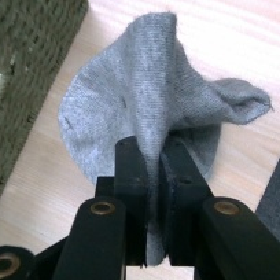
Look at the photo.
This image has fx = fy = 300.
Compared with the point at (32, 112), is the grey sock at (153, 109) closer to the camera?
yes
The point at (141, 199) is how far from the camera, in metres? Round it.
0.08 metres
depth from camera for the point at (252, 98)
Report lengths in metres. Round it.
0.13 metres
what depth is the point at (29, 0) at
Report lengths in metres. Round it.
0.17 metres
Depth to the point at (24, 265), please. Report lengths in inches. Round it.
2 inches
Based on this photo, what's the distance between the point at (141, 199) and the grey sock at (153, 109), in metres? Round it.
0.03 metres
